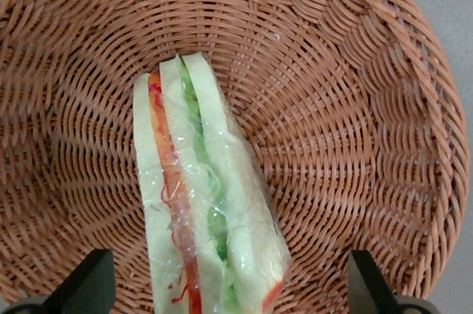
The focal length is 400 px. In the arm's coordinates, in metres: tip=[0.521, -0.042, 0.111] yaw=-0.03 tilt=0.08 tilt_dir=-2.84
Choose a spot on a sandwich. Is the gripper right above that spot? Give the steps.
Sandwich: pixel (216, 245)
Spot straight below the gripper: (235, 253)
Error right in the picture ≈ -0.008 m
Error up in the picture ≈ 0.003 m
Picture right, in the arm's axes = (cos(yaw), sin(yaw)) = (cos(-0.03), sin(-0.03)) = (1.000, -0.030)
Picture up, in the arm's axes = (-sin(yaw), cos(yaw)) = (0.030, 1.000)
Move = error right × picture right + error up × picture up = -0.008 × (1.000, -0.030) + 0.003 × (0.030, 1.000) = (-0.008, 0.003) m
Target = tip + move = (0.521, -0.042) + (-0.008, 0.003) = (0.513, -0.039) m
Length of the move = √((-0.008)² + 0.003²) = 0.009 m
Lined up (within 0.02 m)? 0.009 < 0.02, so yes
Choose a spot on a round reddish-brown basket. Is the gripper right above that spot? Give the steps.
Round reddish-brown basket: pixel (333, 71)
Spot straight below the gripper: (235, 253)
Error right in the picture ≈ 0.049 m
Error up in the picture ≈ 0.070 m
Picture right, in the arm's axes = (cos(yaw), sin(yaw)) = (cos(-0.03), sin(-0.03)) = (1.000, -0.030)
Picture up, in the arm's axes = (-sin(yaw), cos(yaw)) = (0.030, 1.000)
Move = error right × picture right + error up × picture up = 0.049 × (1.000, -0.030) + 0.070 × (0.030, 1.000) = (0.051, 0.069) m
Target = tip + move = (0.521, -0.042) + (0.051, 0.069) = (0.572, 0.027) m
Length of the move = √(0.051² + 0.069²) = 0.086 m
Lined up (within 0.02 m)? 0.086 ≥ 0.02, so no
